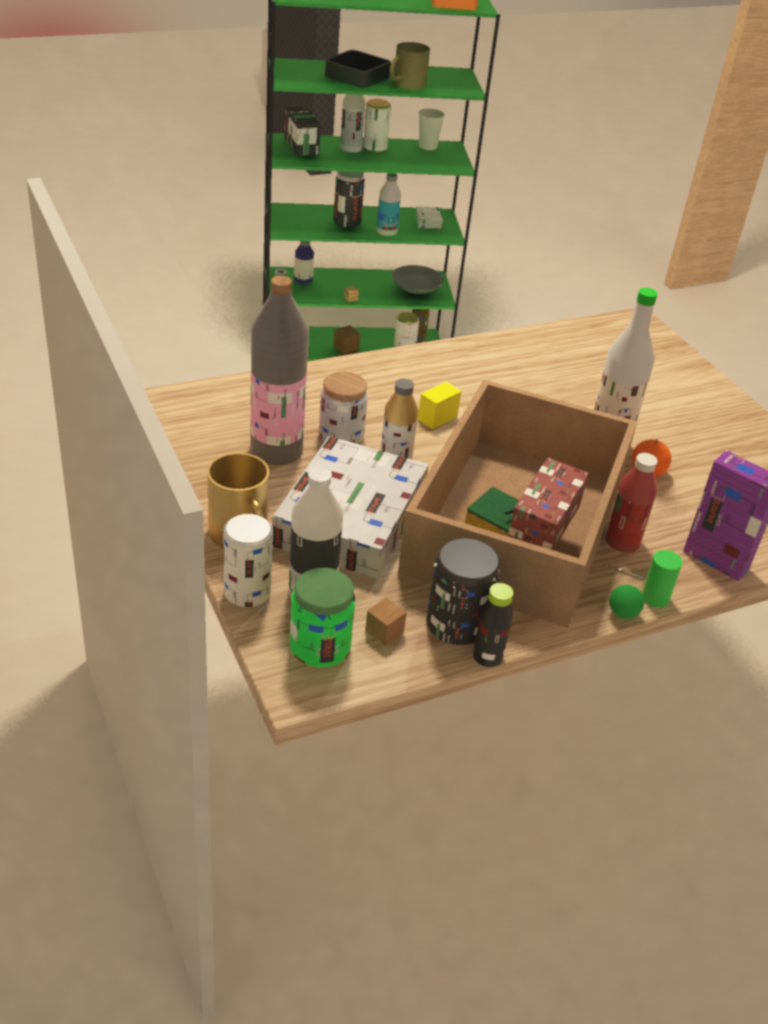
Say whether the block at pixel (439, 405) is located less than 350 cm from the camera that shot this.
Options: No | Yes
Answer: Yes
Say whether the bottle at pixel (494, 626) is located less than 340 cm from the camera that shot this.
Options: No | Yes
Answer: Yes
Say whether the ball at pixel (626, 601) is located less than 100 cm from the camera that shot this.
Options: Yes | No
Answer: No
Say whether the surface at (379, 36) is located less than 340 cm from the camera that shot this.
Options: No | Yes
Answer: No
Say whether the surface at (286, 317) is located less than 400 cm from the camera that shot this.
Options: Yes | No
Answer: Yes
